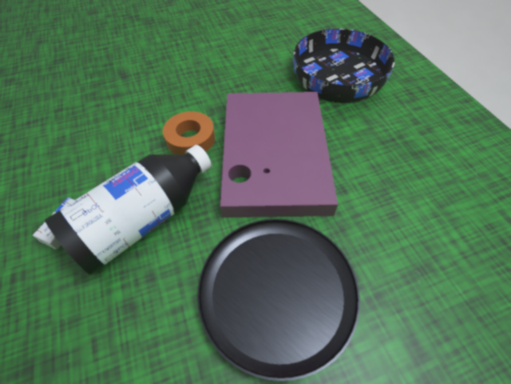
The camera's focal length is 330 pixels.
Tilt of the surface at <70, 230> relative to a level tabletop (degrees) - 19 degrees
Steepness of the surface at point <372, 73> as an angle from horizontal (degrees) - 0 degrees
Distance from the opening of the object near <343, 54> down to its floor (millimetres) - 32 mm
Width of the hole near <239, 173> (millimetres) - 26 mm
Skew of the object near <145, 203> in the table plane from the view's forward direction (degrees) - 47 degrees
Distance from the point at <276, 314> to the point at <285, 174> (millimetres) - 151 mm
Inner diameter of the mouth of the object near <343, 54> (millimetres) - 142 mm
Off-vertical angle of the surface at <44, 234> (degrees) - 90 degrees
